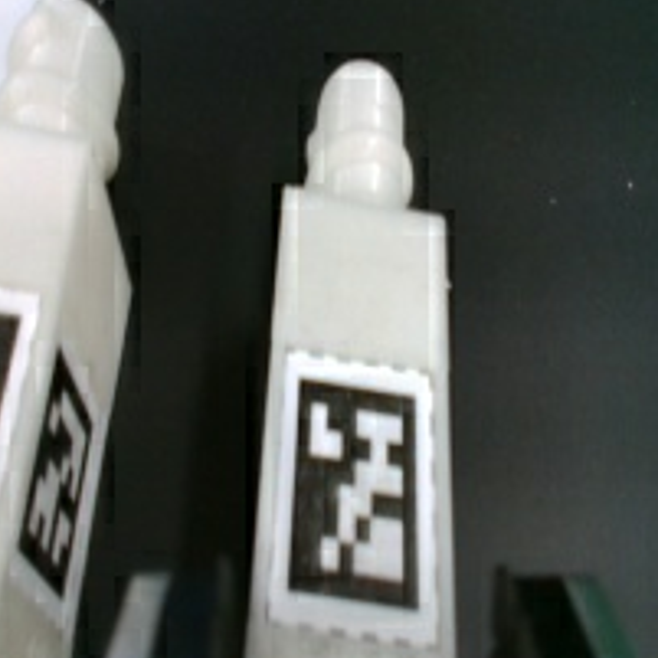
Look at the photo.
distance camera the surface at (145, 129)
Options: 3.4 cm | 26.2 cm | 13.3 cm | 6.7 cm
13.3 cm
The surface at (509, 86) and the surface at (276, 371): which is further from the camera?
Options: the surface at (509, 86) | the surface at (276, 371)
the surface at (509, 86)
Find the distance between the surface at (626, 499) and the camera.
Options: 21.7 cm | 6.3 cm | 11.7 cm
11.7 cm
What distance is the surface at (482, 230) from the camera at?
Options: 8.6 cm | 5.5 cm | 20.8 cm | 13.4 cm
13.4 cm
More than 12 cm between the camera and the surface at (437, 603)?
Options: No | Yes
No
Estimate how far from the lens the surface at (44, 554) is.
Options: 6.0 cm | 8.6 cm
8.6 cm
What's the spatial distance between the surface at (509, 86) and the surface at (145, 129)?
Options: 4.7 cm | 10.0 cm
10.0 cm
